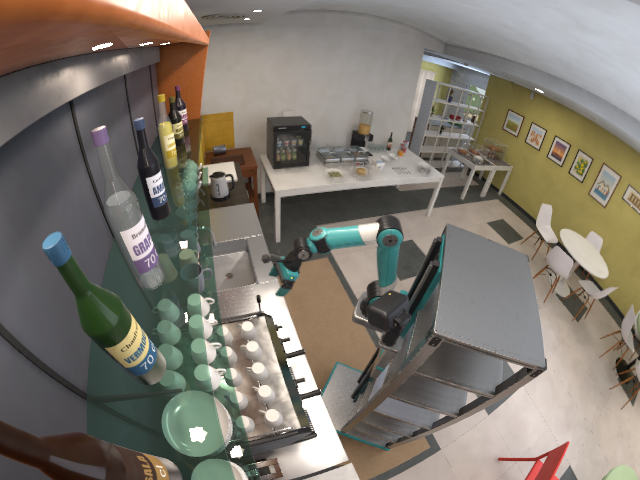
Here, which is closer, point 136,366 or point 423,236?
point 136,366

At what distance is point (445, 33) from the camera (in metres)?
2.602

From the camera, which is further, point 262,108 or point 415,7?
point 262,108

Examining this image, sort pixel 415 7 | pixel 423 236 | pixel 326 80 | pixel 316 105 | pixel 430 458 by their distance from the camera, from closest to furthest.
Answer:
pixel 430 458, pixel 415 7, pixel 326 80, pixel 316 105, pixel 423 236

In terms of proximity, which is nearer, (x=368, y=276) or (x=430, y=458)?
(x=430, y=458)

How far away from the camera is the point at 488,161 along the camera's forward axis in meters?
4.453

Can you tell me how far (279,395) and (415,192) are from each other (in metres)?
4.447

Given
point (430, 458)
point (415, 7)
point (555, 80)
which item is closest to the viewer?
point (430, 458)

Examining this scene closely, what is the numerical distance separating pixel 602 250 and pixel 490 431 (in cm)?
407.7

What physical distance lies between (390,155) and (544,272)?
3163 millimetres

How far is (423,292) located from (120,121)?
1.276 metres

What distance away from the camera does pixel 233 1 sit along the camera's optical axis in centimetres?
102.8

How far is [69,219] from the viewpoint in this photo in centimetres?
41.0

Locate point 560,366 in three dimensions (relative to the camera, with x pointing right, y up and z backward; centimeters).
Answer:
(285.6, -150.2, -205.3)

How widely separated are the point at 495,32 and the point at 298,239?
2.707m

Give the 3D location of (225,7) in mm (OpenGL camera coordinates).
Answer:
(-600, 1476, -1195)

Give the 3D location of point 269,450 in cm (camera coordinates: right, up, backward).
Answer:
(-20.4, -85.0, -84.9)

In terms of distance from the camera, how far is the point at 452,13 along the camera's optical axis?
1.538m

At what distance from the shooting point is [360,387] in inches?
63.34

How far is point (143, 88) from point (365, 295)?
151.1cm

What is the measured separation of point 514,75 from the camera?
2.391 metres

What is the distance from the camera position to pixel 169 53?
1173mm

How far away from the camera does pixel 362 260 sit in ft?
10.413
